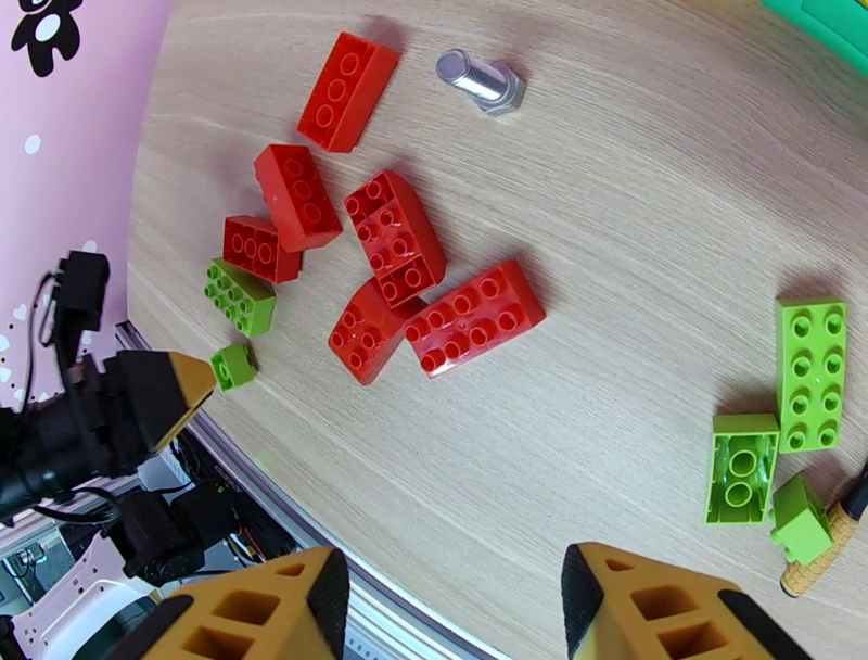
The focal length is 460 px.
**Question:** where's the bolt from the tool tip, lateral vertical and depth
**Answer:** That's 1.1 cm to the right, 10.3 cm up and 13.3 cm forward.

